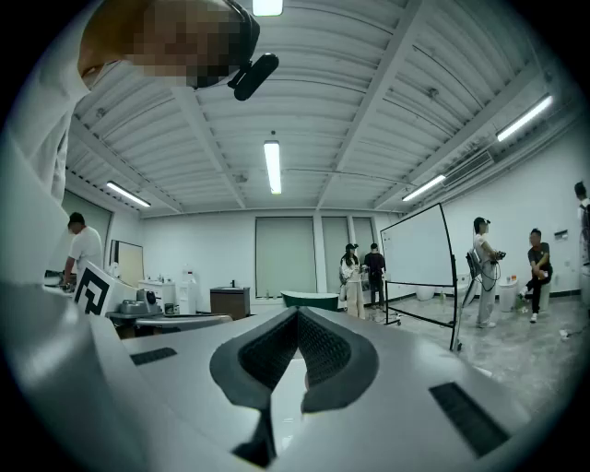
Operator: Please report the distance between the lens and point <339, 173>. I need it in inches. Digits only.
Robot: 100.6
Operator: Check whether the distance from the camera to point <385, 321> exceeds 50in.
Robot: yes
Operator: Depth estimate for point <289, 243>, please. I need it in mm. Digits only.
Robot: 4116
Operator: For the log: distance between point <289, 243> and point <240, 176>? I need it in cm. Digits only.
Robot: 231.3
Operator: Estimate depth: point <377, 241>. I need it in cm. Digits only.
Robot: 424.7
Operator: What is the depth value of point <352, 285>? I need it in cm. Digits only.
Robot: 283.8
